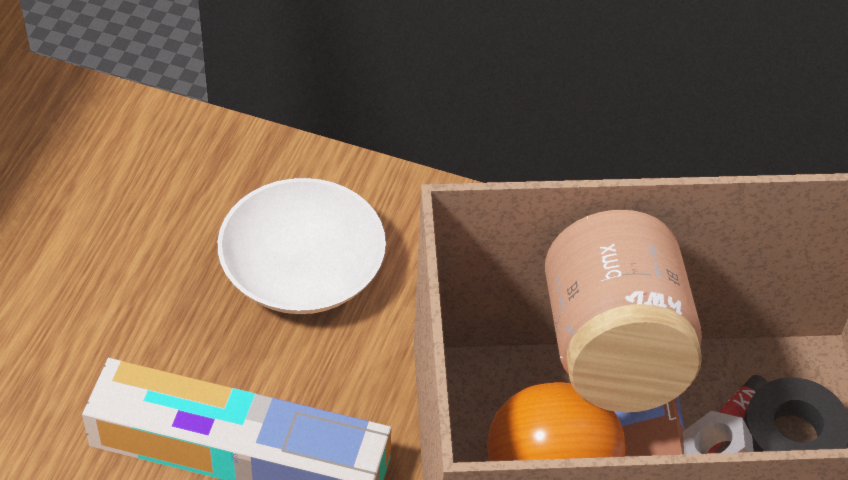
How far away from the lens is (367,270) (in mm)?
1198

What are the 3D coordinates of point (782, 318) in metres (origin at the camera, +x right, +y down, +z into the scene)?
(0.243, 0.053, 1.175)

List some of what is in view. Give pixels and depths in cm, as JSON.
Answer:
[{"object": "box", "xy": [228, 429], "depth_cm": 109.0}]

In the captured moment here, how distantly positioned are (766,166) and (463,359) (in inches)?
22.91

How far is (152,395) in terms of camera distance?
110.4 cm

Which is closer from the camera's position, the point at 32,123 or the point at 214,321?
the point at 214,321

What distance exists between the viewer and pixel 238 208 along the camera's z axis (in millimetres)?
1211

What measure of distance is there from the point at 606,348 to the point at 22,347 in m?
0.41

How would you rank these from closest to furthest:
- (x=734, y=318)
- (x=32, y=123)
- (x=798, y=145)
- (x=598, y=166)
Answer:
(x=734, y=318), (x=32, y=123), (x=798, y=145), (x=598, y=166)

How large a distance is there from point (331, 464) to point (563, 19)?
0.65 m

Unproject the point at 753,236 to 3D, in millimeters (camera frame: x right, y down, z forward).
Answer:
(209, -2, 1101)

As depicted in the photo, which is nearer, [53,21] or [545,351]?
[545,351]

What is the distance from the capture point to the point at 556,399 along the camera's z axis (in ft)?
3.38

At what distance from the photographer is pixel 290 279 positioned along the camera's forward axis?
3.964 feet

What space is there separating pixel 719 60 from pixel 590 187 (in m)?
0.56

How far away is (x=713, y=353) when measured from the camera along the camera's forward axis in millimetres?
1182

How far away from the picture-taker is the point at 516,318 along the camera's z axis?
115.6 centimetres

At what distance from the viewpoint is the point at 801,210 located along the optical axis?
1.08 m
